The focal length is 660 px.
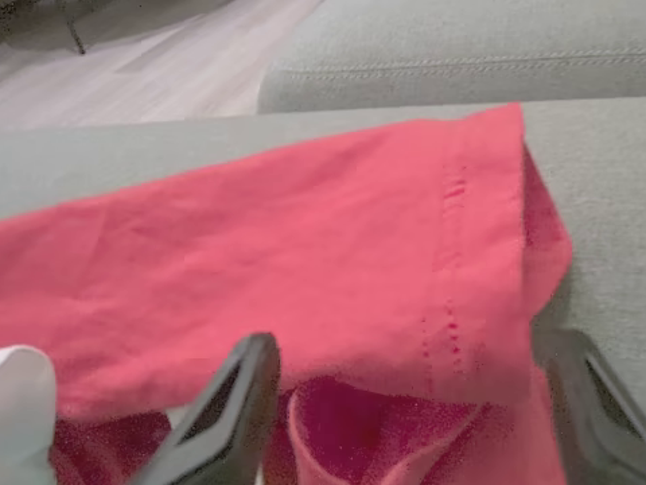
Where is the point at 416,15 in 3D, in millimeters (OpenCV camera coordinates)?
(81, -194, 569)

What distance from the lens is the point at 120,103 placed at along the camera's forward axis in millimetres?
1625

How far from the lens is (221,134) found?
1.256 feet

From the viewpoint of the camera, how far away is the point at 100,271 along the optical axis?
0.202 meters

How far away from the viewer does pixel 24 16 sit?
2664 mm

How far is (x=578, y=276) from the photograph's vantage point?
8.20 inches

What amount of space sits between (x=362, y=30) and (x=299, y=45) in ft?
0.201

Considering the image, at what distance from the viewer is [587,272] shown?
20.9cm

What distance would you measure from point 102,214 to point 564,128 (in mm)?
199

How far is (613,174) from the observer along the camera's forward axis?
25.3 cm

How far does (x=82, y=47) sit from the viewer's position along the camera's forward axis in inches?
81.83

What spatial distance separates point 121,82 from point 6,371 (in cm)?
171.9

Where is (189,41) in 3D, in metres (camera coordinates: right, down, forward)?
(-0.369, -0.565, 1.937)

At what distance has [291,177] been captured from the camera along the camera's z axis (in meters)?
0.214

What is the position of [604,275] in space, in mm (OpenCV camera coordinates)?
(90, 11, 206)
